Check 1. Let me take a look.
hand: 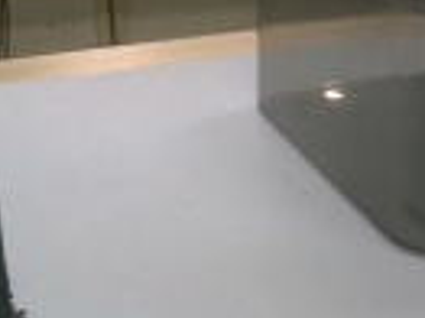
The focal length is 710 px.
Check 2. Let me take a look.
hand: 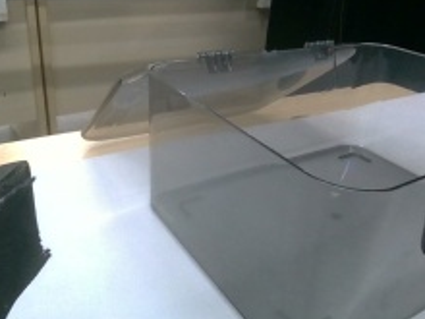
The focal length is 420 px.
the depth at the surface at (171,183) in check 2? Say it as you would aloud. twenty-five centimetres
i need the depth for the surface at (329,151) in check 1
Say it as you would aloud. thirty-one centimetres
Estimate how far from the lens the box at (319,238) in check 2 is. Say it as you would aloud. sixteen centimetres
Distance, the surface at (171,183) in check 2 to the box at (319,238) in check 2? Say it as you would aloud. eleven centimetres
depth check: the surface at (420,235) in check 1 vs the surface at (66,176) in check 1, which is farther the surface at (66,176) in check 1
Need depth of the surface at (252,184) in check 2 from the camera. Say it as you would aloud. eighteen centimetres
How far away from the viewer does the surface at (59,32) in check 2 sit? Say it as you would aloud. one hundred thirty-three centimetres
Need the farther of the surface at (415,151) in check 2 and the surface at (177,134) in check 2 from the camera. the surface at (415,151) in check 2
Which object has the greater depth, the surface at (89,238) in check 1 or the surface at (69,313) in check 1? the surface at (89,238) in check 1
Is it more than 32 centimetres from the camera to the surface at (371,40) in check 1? no
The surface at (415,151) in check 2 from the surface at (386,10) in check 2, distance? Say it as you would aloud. one hundred thirteen centimetres
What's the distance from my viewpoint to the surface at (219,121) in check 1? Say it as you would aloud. thirty-seven centimetres
